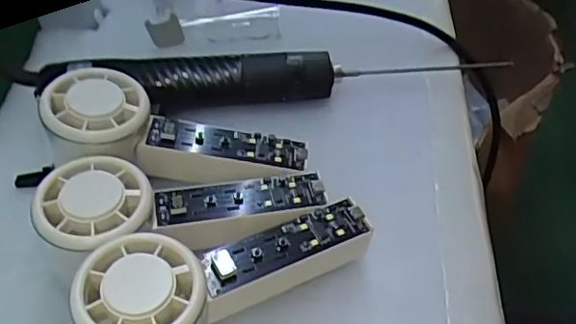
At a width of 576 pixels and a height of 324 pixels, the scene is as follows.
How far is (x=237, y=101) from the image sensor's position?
0.403 meters

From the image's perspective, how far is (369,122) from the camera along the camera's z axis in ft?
1.264

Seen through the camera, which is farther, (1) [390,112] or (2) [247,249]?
(1) [390,112]

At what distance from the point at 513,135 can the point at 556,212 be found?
2.291ft

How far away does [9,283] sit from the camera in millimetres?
319

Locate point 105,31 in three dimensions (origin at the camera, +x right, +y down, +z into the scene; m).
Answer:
(-0.147, -0.105, 0.464)

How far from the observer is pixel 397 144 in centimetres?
37.9

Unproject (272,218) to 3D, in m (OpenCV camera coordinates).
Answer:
(-0.009, 0.030, 0.311)

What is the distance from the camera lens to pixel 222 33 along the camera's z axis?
438 millimetres

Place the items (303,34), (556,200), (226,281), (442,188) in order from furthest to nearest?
(556,200), (303,34), (442,188), (226,281)

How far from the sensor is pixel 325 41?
1.515 feet

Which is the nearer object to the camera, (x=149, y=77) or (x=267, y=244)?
(x=267, y=244)

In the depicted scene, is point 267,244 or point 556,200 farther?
point 556,200

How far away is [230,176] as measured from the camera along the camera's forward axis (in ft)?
1.103

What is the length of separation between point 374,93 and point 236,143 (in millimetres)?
120

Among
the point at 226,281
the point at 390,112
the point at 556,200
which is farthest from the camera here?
the point at 556,200

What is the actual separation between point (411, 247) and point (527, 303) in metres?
1.328

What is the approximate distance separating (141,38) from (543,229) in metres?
1.283

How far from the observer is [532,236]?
1443 millimetres

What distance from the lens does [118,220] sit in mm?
281

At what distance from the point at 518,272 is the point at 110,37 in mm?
1306

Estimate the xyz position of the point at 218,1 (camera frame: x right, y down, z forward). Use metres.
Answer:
(-0.050, -0.116, 0.415)

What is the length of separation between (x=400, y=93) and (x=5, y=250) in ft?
0.899
